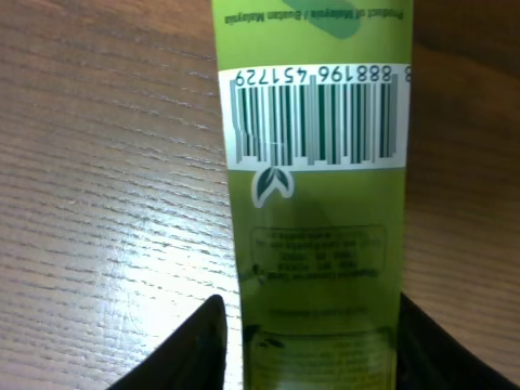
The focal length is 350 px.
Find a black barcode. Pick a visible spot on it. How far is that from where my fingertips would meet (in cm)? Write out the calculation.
Where the fingertips would meet: pixel (295, 322), depth ~ 9.5 cm
Black barcode: pixel (312, 122), depth ~ 6.5 cm
Ahead = object depth - fingertip depth = 6.5 - 9.5 = -3.0 cm
Right of the fingertips ~ 0.3 cm
Down from the fingertips ~ -4.8 cm
Distance = sqrt(ahead**2 + right**2 + down**2) = sqrt((-3.0)**2 + 0.3**2 + (-4.8)**2) = 5.7 cm
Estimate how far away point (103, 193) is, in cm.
12.6
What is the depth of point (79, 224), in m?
0.128
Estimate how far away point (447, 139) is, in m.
0.124
